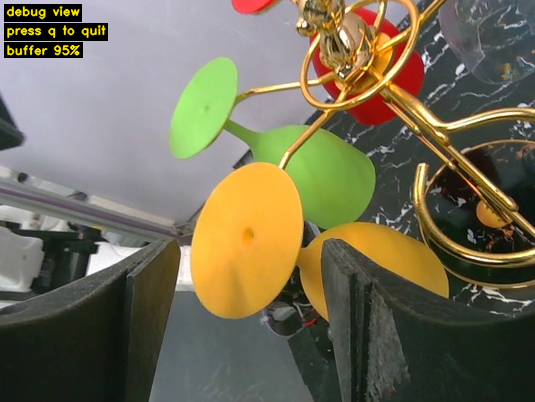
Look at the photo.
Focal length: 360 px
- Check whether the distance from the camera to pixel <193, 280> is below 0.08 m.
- no
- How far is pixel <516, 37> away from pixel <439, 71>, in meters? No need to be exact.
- roughly 0.24 m
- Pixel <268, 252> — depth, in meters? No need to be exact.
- roughly 0.15 m
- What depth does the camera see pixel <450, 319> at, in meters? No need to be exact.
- roughly 0.06 m
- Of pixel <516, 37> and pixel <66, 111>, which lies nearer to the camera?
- pixel <516, 37>
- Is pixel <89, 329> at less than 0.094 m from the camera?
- yes
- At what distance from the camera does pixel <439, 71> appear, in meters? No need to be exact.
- roughly 0.47 m
